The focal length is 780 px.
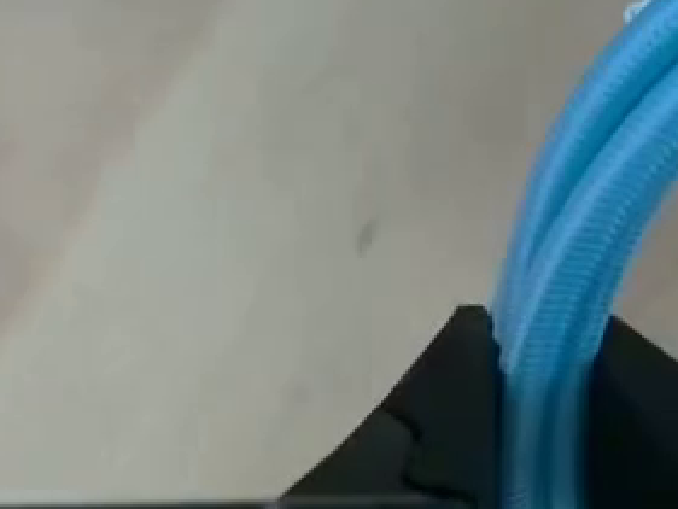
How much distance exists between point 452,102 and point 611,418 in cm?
10.0

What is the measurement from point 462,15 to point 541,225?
8.9 cm

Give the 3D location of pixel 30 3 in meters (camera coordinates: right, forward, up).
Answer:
(-0.065, 0.173, 0.054)

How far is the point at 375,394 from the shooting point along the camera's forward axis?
193 millimetres

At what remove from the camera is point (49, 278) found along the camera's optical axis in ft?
0.639

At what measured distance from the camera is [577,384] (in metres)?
0.087

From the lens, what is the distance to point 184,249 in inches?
7.38

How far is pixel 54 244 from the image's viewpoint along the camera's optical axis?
19.2cm

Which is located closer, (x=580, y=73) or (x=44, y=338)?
(x=580, y=73)

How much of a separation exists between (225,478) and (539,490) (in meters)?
0.132

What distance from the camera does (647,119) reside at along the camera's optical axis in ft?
0.251

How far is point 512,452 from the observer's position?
0.290ft

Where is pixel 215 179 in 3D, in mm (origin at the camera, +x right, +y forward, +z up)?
(-27, 181, 17)

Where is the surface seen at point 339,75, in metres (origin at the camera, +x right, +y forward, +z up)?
(0.000, 0.169, 0.039)

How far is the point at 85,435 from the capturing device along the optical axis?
20.8cm

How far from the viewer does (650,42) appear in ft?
0.251

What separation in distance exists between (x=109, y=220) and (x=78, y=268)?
1.5 centimetres

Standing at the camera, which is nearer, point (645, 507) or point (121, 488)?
point (645, 507)

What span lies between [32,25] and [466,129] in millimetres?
96

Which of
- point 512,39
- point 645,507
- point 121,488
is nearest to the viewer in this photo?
point 645,507

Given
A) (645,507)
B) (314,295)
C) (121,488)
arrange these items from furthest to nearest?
(121,488) > (314,295) > (645,507)

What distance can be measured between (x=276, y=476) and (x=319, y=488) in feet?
0.483

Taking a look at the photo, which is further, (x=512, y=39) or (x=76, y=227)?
(x=76, y=227)
